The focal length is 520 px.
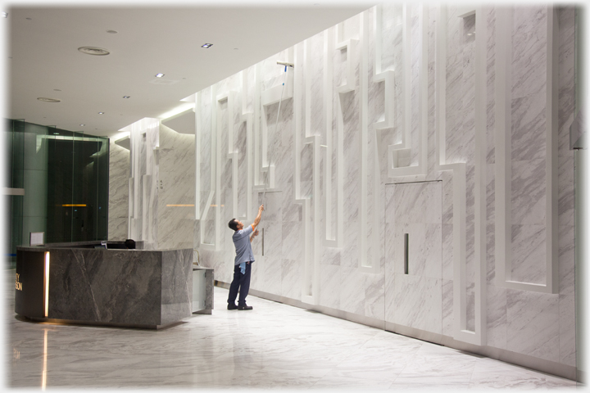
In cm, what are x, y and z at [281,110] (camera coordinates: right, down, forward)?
(-26, -163, 988)

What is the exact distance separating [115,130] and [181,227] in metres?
4.64

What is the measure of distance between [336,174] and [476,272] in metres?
2.99

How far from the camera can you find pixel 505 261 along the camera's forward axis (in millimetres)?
5570

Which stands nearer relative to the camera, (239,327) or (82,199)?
(239,327)

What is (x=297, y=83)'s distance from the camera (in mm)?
9344

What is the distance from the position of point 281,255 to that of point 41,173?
1065 cm

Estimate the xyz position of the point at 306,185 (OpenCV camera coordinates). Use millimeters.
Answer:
(192, -192, 9055)

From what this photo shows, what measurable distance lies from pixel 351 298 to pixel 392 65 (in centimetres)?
348

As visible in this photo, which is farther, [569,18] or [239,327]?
[239,327]

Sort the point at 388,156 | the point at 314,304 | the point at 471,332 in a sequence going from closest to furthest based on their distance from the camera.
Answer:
the point at 471,332
the point at 388,156
the point at 314,304

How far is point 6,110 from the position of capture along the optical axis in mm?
13758

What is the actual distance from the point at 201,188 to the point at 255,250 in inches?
111

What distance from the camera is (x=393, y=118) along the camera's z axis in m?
7.14

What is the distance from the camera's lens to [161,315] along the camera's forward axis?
23.6 feet

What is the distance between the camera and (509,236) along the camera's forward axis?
5586mm

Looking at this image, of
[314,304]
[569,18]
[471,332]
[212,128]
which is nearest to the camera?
[569,18]

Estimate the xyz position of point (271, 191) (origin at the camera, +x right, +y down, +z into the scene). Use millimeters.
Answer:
(-449, -102, 10039)

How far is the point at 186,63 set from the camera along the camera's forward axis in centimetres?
922

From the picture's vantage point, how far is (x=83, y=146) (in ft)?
58.6

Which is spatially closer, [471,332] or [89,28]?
[471,332]

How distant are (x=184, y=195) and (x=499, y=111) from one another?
10679 mm

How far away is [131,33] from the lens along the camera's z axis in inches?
303
